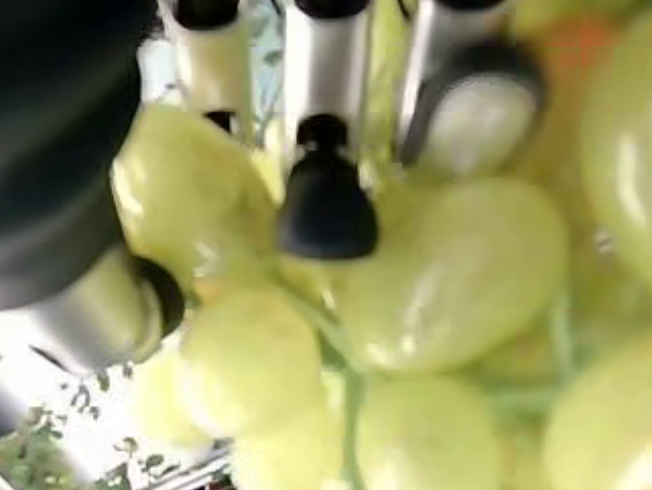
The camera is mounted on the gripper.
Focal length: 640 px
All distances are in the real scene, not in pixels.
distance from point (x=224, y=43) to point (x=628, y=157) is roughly 0.074m
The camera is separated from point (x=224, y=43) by 0.127m.
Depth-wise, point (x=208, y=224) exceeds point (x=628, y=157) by 0.021m.
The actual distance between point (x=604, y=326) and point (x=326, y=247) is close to 0.043m.
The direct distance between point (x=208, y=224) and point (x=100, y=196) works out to 0.041m.
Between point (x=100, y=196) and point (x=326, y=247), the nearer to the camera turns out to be point (x=100, y=196).
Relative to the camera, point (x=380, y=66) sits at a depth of 0.143m.
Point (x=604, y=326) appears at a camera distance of 0.103m.
